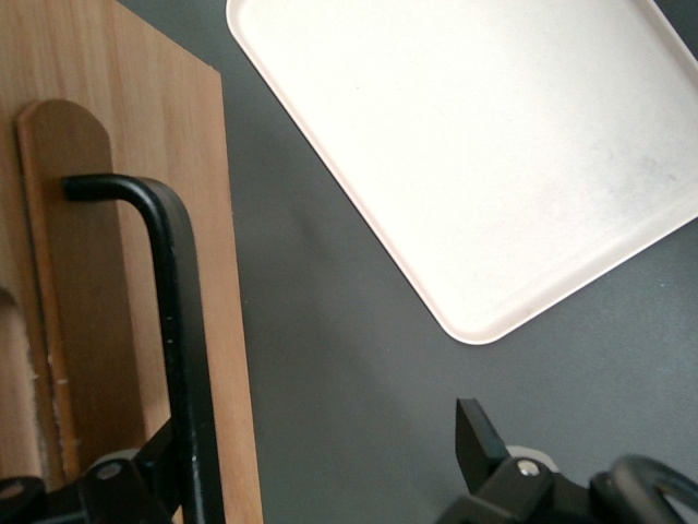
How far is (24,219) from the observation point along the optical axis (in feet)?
0.363

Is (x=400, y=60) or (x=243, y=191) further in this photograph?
(x=243, y=191)

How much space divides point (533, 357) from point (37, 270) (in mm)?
366

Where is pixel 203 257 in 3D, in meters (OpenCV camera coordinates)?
(-0.071, -0.003, 0.199)

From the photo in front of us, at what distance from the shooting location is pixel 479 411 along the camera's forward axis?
0.410 ft

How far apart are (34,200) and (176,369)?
5.9 centimetres

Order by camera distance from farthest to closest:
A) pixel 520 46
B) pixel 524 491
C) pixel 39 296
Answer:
1. pixel 520 46
2. pixel 39 296
3. pixel 524 491

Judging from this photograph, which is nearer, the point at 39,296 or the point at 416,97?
the point at 39,296

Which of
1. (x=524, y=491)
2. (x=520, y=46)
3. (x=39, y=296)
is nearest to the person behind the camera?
(x=524, y=491)

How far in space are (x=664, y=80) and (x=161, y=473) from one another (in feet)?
1.356

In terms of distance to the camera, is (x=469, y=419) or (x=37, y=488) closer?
(x=37, y=488)

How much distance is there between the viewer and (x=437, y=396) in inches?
15.45

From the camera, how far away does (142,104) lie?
0.540 feet

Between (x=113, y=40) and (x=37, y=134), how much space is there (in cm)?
5.9

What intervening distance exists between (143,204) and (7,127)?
0.129 feet

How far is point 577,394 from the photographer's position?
1.211 ft

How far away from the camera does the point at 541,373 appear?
0.372 m

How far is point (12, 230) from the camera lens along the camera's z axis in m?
0.107

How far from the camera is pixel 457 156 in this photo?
36.0 cm

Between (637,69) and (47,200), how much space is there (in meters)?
0.397

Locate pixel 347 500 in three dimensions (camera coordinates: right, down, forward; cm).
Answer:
(-0.7, 24.2, 42.4)

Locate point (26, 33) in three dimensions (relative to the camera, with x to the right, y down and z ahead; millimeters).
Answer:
(-93, -65, 118)

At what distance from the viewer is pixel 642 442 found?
14.34 inches
